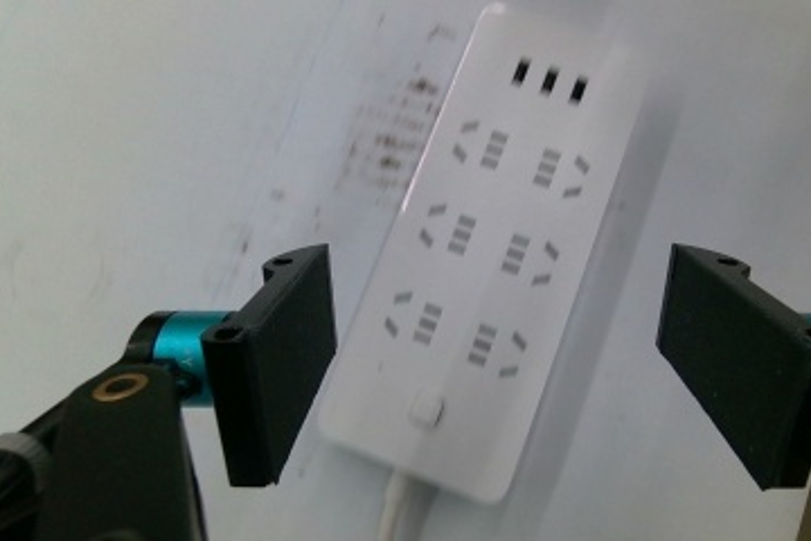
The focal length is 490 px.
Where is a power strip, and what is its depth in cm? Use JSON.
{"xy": [474, 260], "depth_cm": 21.6}
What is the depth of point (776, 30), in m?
0.257
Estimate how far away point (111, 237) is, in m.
0.256
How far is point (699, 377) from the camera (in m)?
0.096
